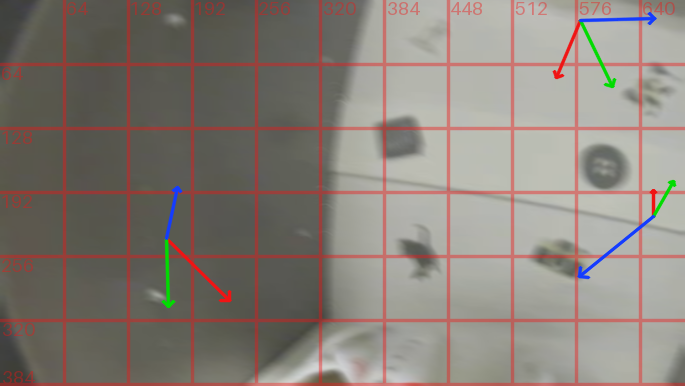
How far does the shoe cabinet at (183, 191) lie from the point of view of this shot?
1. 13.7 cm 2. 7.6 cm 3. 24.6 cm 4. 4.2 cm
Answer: 3
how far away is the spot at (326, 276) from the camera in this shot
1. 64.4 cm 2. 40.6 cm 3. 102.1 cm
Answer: 2
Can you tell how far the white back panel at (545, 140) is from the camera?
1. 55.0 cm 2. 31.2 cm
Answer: 2
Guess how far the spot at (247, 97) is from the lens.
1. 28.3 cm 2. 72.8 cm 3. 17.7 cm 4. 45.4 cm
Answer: 1
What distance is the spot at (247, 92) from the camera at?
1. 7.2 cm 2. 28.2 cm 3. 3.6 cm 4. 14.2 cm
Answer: 2
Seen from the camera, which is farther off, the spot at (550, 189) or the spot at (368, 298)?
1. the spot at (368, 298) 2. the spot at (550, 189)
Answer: 1
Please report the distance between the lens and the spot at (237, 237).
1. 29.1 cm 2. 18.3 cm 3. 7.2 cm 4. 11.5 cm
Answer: 1
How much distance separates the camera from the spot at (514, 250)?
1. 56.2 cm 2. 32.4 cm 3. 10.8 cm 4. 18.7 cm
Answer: 2
